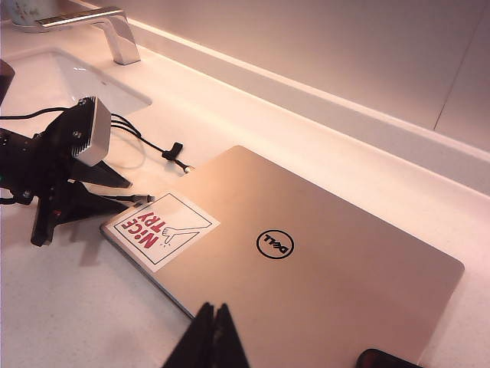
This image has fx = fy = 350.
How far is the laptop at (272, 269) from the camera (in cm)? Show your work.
Actual span: about 31.0 cm
Edge pixels: (148, 204), (423, 349)
Apparent span = sqrt((423 - 148)^2 + (349 - 204)^2) = 311 px
Distance from the camera = focal length * actual span / apparent span = 350 * 31.0 / 311 = 34.9 cm
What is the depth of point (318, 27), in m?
0.538
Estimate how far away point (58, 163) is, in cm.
35.1
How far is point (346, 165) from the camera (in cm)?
51.4
